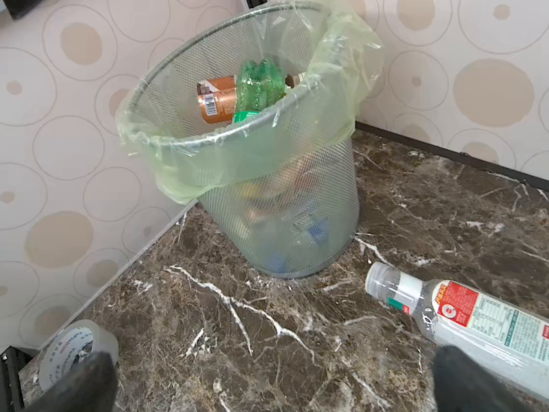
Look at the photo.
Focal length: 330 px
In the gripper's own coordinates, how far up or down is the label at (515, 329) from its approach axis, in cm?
Down 17.2 centimeters.
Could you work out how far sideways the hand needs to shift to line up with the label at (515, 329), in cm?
Right 23.0 centimeters.
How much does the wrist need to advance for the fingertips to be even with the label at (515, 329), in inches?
Roughly 6.3 inches.
